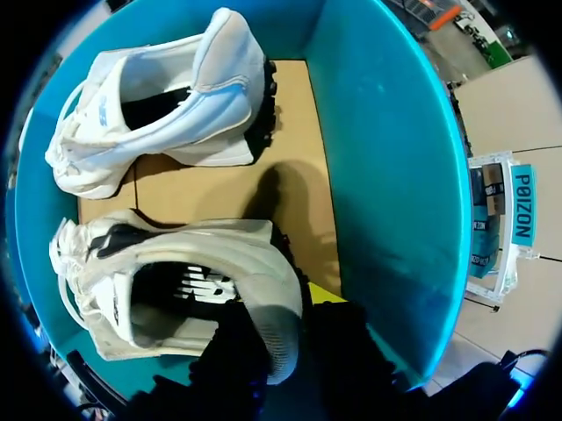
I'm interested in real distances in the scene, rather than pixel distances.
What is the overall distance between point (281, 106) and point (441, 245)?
0.592ft

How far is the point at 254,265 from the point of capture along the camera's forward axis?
7.9 centimetres

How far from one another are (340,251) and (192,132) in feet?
0.531

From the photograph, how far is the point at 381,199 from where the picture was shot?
0.102 metres

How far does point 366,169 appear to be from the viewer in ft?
0.369

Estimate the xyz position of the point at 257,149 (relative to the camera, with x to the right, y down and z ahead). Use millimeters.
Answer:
(-32, -59, 155)

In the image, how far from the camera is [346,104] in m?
0.115

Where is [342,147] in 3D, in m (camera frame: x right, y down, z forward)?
(0.040, -0.055, 0.138)

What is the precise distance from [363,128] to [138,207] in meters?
0.223

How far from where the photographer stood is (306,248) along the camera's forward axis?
0.584 feet

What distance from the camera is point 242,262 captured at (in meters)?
0.078

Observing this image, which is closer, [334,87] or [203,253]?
[203,253]

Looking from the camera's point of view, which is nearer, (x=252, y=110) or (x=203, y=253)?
(x=203, y=253)

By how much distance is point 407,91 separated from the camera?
0.059 m

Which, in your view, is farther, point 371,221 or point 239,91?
point 371,221

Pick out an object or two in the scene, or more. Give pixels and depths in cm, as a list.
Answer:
- shoebox [295, 131]: 17.0 cm
- wall [386, 174]: 9.3 cm

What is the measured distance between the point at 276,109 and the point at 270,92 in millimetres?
73

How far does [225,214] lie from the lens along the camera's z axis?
16.5 centimetres
